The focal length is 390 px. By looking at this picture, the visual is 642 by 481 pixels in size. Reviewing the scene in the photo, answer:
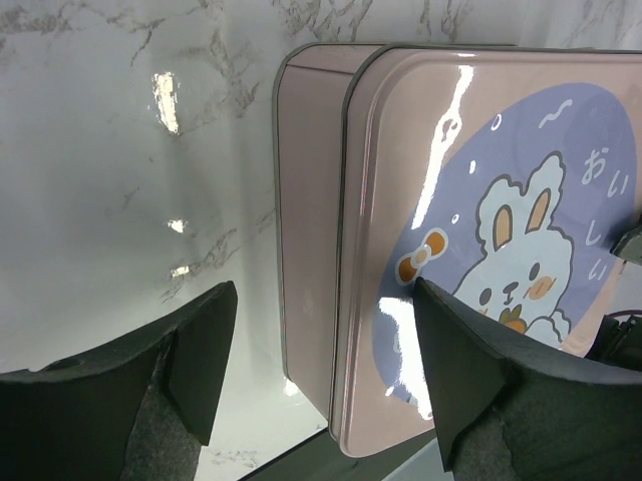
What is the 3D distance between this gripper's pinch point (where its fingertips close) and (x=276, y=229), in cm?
4.2

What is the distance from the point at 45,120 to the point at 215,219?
0.06m

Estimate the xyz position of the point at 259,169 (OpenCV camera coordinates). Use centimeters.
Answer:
(-2.7, -2.9, 15.9)

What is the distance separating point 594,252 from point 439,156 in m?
0.14

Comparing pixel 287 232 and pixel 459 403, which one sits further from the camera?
pixel 287 232

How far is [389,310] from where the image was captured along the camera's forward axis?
149mm

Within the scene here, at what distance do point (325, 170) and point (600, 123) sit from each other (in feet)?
0.40

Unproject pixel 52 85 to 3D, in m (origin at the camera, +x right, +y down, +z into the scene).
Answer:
(-0.076, -0.044, 0.108)

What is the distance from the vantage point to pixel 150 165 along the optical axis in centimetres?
13.2

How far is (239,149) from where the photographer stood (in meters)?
0.15

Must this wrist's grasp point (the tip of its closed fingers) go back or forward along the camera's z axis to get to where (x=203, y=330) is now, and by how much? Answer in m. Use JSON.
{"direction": "back", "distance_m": 0.038}

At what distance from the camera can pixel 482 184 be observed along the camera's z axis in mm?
142

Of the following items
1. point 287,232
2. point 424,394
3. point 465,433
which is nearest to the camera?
point 465,433

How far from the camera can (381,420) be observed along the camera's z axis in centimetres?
18.2

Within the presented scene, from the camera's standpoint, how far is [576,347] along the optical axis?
25.0 centimetres

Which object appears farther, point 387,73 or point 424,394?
point 424,394

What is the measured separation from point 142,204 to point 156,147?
0.02 meters

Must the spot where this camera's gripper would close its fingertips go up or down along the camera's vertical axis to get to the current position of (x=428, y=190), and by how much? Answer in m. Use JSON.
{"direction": "up", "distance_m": 0.036}

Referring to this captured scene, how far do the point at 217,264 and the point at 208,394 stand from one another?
0.201 feet

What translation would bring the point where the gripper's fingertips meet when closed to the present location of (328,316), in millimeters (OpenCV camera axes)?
(2, 11, 8)

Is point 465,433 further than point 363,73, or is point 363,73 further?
point 363,73

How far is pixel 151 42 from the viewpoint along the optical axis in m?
0.12

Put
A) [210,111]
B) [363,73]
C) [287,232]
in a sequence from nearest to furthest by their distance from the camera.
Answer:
[363,73] → [210,111] → [287,232]

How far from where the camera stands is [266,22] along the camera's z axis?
13.8 cm

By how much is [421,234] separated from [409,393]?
0.284ft

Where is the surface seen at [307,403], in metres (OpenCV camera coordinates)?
(-0.012, 0.102, 0.246)

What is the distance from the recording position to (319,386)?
182 mm
